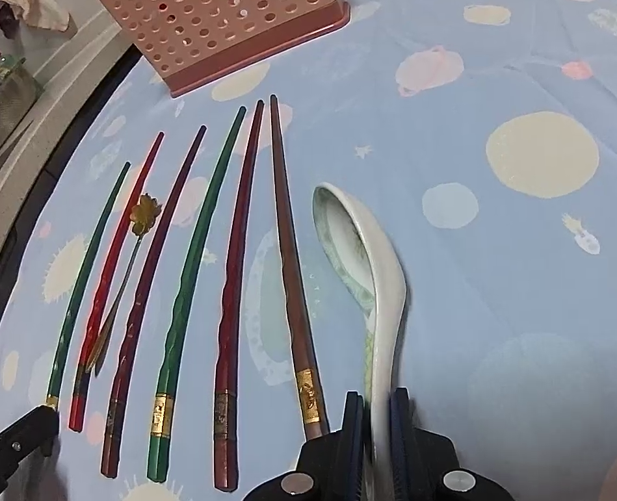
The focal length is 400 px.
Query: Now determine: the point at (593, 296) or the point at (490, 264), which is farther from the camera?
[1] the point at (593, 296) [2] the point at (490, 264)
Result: 2
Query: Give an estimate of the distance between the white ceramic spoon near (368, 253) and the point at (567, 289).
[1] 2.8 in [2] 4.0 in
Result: 1
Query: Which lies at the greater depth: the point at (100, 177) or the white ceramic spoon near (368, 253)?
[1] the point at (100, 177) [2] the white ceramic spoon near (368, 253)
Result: 1
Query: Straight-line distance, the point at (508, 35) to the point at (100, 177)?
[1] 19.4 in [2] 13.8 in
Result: 2
